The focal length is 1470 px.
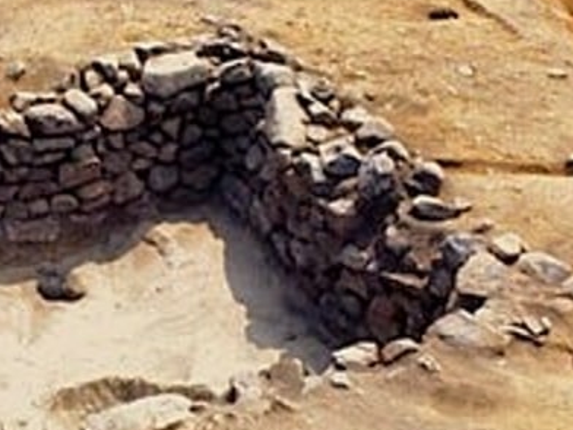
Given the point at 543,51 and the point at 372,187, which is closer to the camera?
the point at 372,187

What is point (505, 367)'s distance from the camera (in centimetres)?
879

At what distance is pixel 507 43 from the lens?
12723mm

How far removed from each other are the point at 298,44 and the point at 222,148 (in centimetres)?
109

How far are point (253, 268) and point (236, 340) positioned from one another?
38.1 inches

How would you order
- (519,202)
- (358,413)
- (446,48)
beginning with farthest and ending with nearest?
(446,48), (519,202), (358,413)

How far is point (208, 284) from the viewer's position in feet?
37.6

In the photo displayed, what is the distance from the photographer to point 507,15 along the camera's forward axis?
1322 centimetres

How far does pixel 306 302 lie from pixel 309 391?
2.44 m

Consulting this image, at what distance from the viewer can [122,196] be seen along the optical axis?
471 inches

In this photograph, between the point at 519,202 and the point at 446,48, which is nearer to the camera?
the point at 519,202

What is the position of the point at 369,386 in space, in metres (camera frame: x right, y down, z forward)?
(0.48, 1.00, 8.57)

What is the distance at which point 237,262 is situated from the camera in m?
11.7

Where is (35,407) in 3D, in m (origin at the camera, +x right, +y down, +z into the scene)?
(-1.73, 1.33, 10.02)

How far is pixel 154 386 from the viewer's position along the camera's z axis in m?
10.0

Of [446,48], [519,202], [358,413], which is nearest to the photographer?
[358,413]

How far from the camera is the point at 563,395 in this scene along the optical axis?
8597 millimetres

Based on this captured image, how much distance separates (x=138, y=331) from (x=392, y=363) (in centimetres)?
264

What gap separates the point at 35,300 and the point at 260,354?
6.28ft

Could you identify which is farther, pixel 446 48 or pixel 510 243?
pixel 446 48

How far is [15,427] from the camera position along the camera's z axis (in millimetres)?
9738

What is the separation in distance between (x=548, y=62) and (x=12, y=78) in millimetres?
4424

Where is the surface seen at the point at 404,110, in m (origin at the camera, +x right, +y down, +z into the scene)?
(0.90, -0.80, 11.50)
